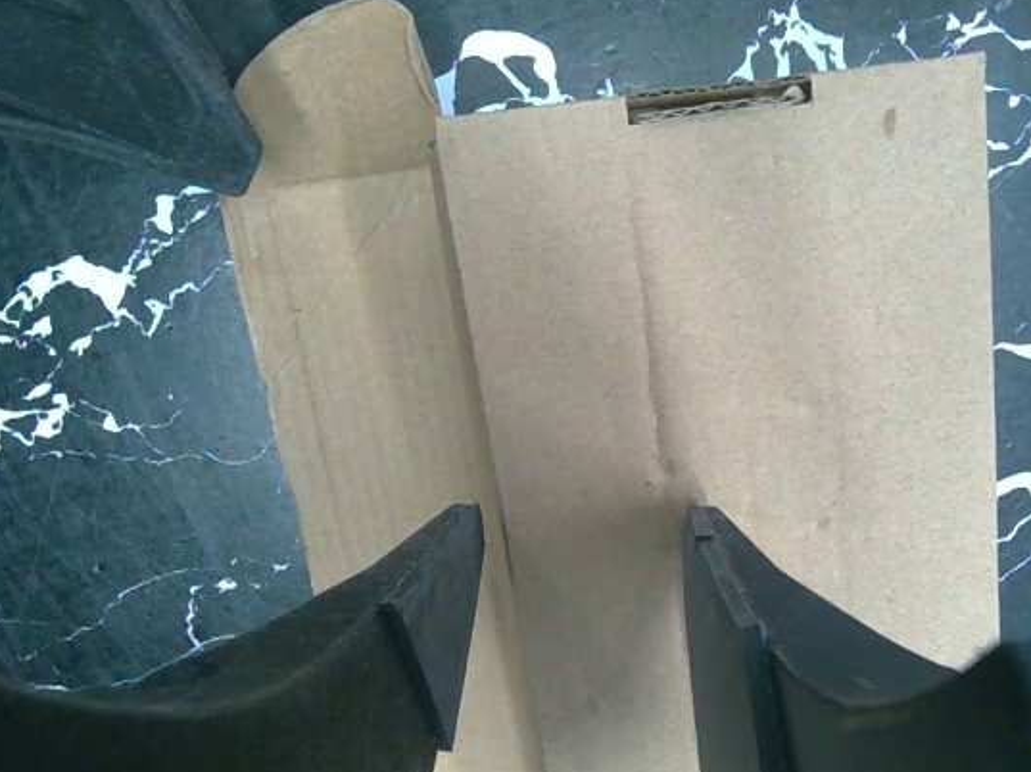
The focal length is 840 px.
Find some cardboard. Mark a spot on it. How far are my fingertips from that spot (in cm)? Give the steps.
Where the fingertips would meet: pixel (575, 523), depth ~ 14.9 cm
Cardboard: pixel (717, 242), depth ~ 13.7 cm
Forward = object depth - fingertip depth = 13.7 - 14.9 = -1.2 cm
Right of the fingertips ~ 2.4 cm
Down from the fingertips ~ -4.8 cm
Straight-line distance = sqrt(forward**2 + right**2 + down**2) = sqrt((-1.2)**2 + 2.4**2 + (-4.8)**2) = 5.5 cm
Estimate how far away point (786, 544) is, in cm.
15.2
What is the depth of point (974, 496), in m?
0.152
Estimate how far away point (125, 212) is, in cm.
17.5
